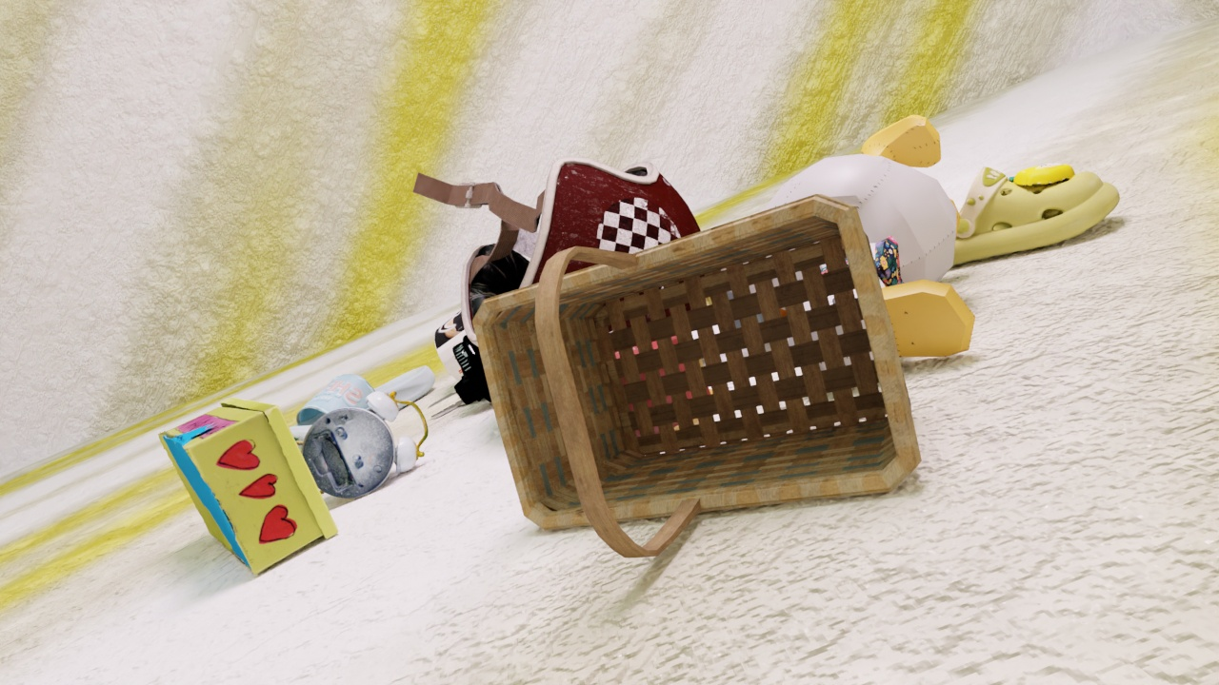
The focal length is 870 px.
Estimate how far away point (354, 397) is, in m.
1.130
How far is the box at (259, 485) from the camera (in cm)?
76.9
